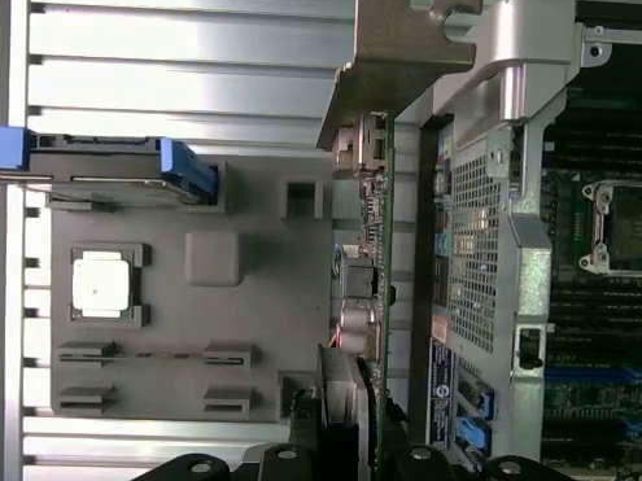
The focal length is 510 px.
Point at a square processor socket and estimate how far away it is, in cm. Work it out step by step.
Location: (640, 218)
Opposite edges: (638, 275), (641, 183)
Apparent size = √((641 − 638)² + (275 − 183)²) = 92 px
Actual size ≈ 7.2 cm
Depth = focal length × actual size / apparent size = 510 × 7.2 / 92 = 39.9 cm
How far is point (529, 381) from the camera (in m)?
0.25
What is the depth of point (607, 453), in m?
0.40
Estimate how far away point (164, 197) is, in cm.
32.3
